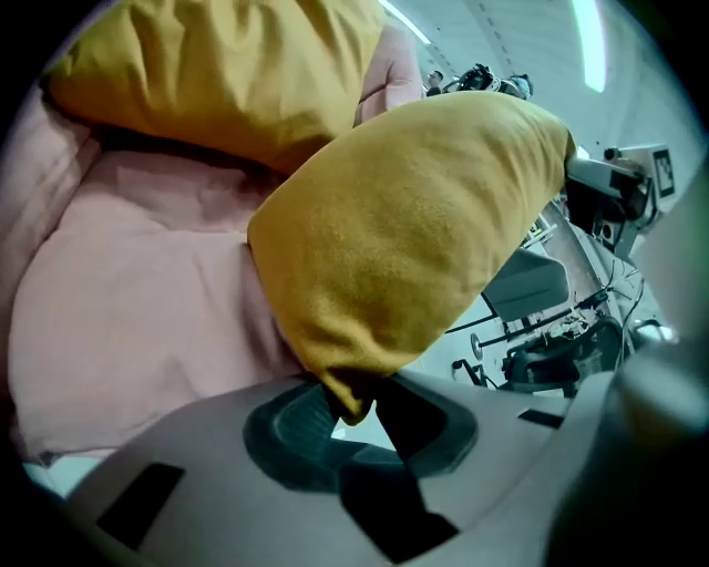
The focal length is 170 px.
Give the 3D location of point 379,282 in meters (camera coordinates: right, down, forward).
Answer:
(0.014, 0.000, 0.092)

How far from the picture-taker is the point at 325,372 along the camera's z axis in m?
0.09

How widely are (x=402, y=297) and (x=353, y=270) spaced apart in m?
0.03

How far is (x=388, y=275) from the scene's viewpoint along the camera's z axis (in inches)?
3.55

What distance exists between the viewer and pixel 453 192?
0.261 feet

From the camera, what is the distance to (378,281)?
9.2 centimetres

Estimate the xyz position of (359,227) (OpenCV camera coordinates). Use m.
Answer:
(0.003, -0.033, 0.094)

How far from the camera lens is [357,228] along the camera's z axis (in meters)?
0.10

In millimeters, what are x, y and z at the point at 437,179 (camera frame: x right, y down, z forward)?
(46, -58, 79)

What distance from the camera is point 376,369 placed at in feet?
0.30

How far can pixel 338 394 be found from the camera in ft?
0.30

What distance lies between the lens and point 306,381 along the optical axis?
3.41 inches

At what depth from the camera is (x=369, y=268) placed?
0.303 ft
